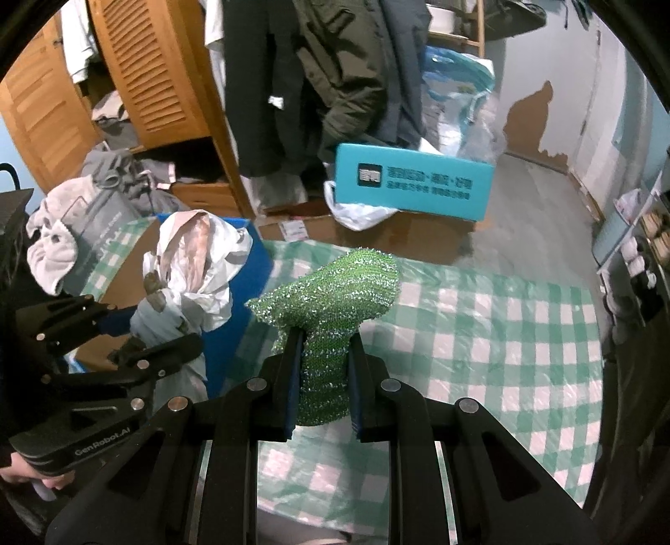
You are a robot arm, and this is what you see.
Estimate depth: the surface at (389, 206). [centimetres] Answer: 54.7
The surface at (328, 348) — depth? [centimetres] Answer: 10.5
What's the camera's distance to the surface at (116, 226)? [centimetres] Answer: 58.3
